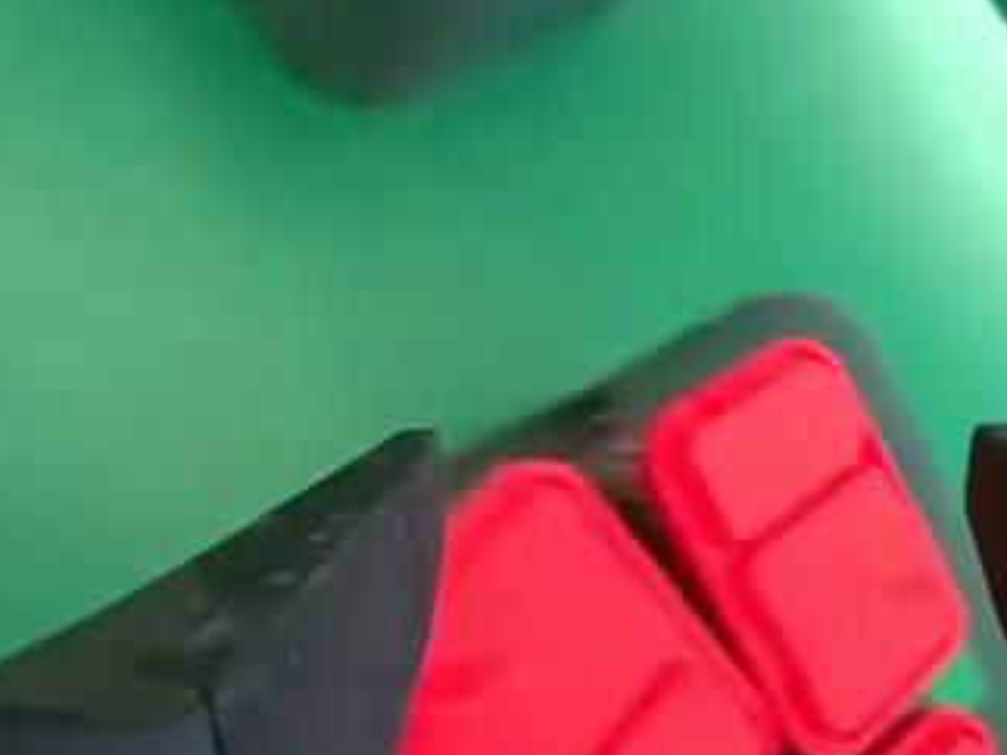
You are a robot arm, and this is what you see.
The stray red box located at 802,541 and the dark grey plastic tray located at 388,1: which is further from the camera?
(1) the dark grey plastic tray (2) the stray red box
(1)
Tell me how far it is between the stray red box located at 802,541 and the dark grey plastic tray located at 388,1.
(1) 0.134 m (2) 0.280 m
(1)
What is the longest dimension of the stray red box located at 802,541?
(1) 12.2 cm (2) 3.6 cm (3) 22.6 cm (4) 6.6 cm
(4)
